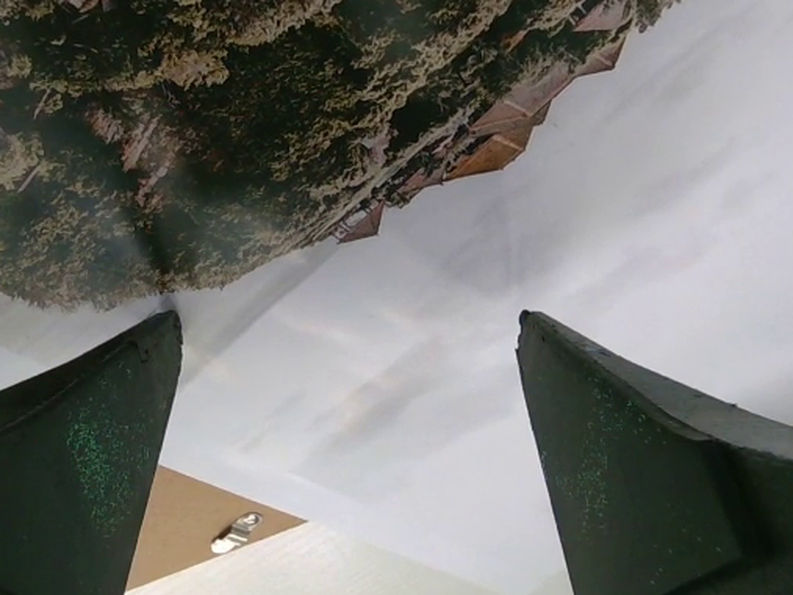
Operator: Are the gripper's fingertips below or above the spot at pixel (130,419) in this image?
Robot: above
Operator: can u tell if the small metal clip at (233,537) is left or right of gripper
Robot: left
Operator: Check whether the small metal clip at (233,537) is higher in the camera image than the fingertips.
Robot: no
